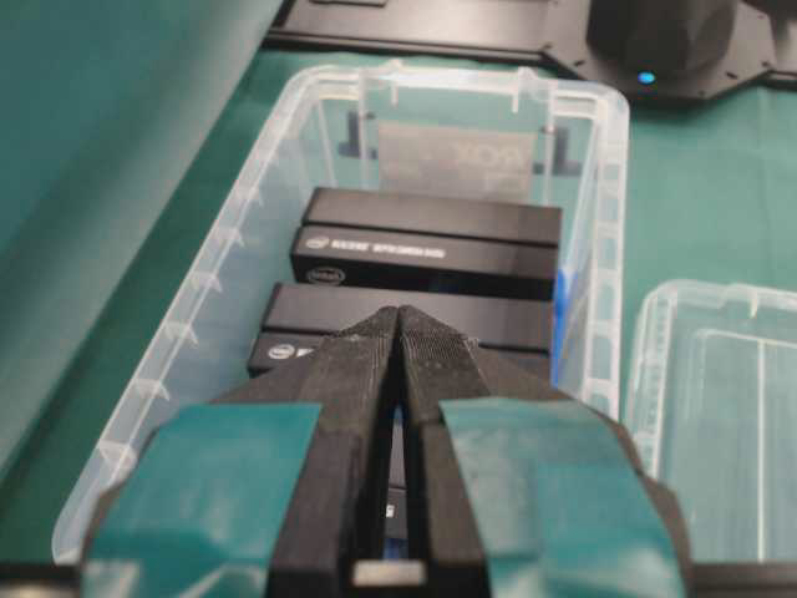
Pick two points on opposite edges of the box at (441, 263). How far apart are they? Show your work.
Real size ≈ 13.8 cm
Edge pixels: (291, 252), (556, 272)
Apparent size = √((556 − 291)² + (272 − 252)²) = 266 px
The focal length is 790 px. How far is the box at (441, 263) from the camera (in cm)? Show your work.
Depth = focal length × real size / apparent size = 790 × 13.8 / 266 = 41.0 cm
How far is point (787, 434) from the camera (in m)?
0.46
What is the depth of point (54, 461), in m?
0.47
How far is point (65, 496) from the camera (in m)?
0.46
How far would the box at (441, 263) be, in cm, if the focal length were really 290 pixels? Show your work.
Depth = focal length × real size / apparent size = 290 × 13.8 / 266 = 15.0 cm
